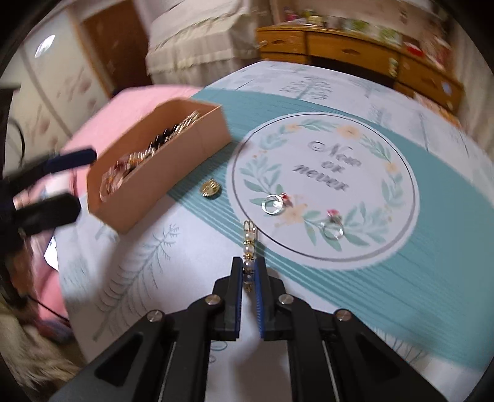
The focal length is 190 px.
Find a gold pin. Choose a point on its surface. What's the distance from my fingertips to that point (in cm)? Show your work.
Where the fingertips would meet: at (249, 265), depth ~ 12.9 cm
Gold pin: at (211, 187), depth ~ 17.7 cm
Ahead = object depth - fingertip depth = 17.7 - 12.9 = 4.8 cm
Right of the fingertips ~ -3.5 cm
Down from the fingertips ~ -6.1 cm
Distance = sqrt(ahead**2 + right**2 + down**2) = sqrt(4.8**2 + (-3.5)**2 + (-6.1)**2) = 8.5 cm
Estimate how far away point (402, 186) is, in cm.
14.1
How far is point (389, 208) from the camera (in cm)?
13.3
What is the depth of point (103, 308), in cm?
13.5
